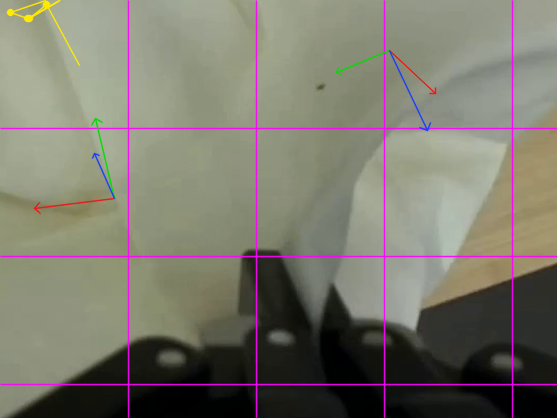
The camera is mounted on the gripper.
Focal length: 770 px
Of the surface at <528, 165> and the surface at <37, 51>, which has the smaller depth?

the surface at <37, 51>

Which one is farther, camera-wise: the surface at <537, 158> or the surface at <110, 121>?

the surface at <537, 158>

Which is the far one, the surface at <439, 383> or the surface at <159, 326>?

the surface at <159, 326>

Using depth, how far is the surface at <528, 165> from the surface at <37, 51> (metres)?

around 0.215 m

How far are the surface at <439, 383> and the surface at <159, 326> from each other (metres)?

around 0.108 m

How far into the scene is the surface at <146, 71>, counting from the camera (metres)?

around 0.210 m

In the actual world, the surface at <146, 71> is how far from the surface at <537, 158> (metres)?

around 0.193 m

